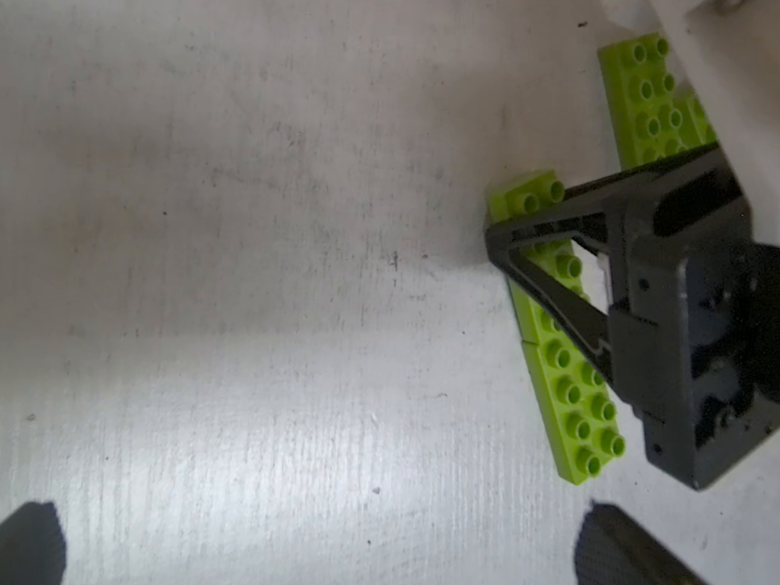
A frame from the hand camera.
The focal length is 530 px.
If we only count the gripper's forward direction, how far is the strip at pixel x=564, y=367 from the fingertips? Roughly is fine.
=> 11 cm
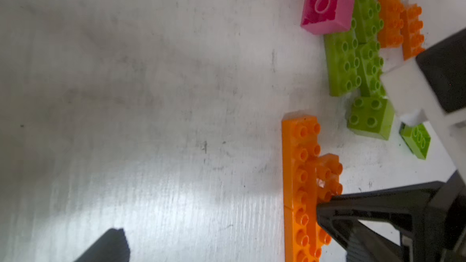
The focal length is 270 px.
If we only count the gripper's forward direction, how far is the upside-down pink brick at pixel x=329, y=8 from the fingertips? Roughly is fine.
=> 14 cm
